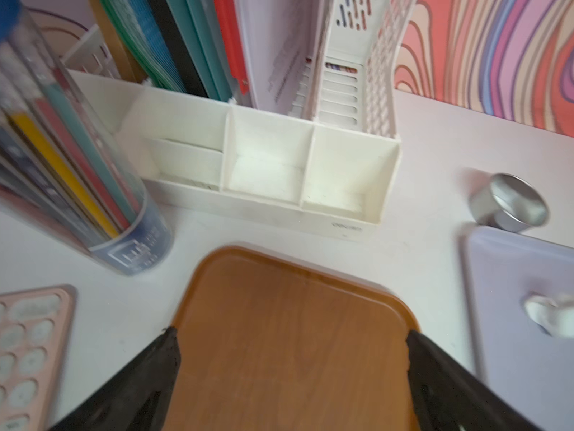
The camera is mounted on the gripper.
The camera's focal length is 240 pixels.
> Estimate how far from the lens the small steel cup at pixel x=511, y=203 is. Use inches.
That's 11 inches.
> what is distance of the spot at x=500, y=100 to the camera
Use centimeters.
The camera is 42 centimeters from the spot at x=500, y=100.
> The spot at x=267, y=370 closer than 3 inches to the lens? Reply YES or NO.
NO
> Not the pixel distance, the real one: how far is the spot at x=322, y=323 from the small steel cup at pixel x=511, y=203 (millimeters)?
About 267 millimeters.
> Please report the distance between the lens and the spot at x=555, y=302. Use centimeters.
It's roughly 26 centimeters from the lens.
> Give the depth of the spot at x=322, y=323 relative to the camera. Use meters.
Estimated at 0.23 meters.
